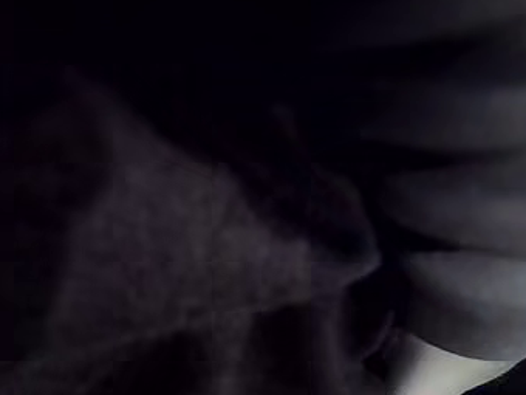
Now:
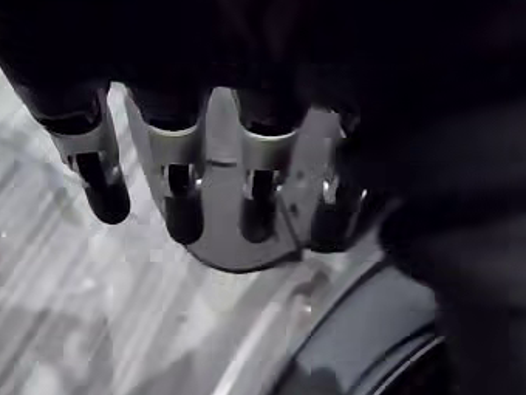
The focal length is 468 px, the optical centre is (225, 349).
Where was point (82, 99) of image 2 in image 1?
on the gripper
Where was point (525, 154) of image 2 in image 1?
on the gripper
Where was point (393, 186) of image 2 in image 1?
on the gripper
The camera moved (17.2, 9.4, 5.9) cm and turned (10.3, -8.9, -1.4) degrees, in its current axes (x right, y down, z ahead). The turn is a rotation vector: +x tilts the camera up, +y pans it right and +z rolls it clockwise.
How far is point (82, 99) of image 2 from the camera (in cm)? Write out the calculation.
Same point in image 1: it moves with the camera, so can't triangulate
Depth: about 8.0 cm
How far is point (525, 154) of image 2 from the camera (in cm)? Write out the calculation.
Same point in image 1: it moves with the camera, so can't triangulate
Depth: about 4.5 cm
